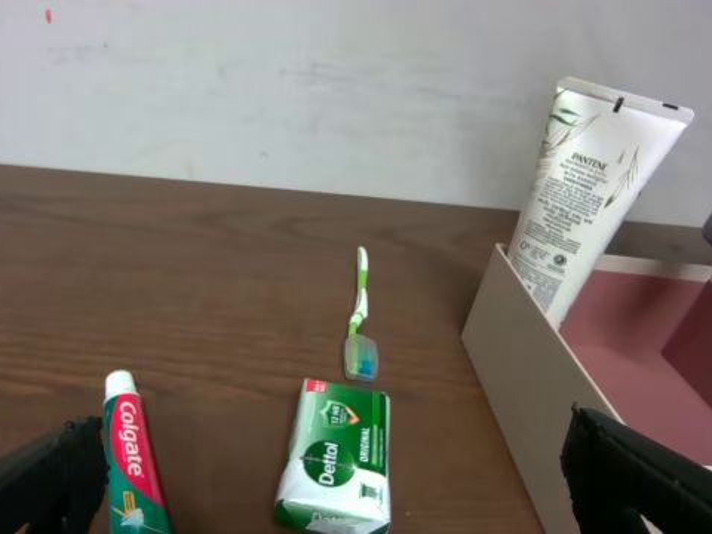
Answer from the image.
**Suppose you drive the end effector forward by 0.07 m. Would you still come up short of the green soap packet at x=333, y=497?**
yes

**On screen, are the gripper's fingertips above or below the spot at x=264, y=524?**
above

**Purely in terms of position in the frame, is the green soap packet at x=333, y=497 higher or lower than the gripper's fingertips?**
lower

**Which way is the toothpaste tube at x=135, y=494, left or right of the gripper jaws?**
left

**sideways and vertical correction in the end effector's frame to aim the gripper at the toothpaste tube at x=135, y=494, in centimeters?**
left 9.3 cm, down 13.1 cm

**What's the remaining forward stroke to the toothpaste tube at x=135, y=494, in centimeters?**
roughly 9.1 cm

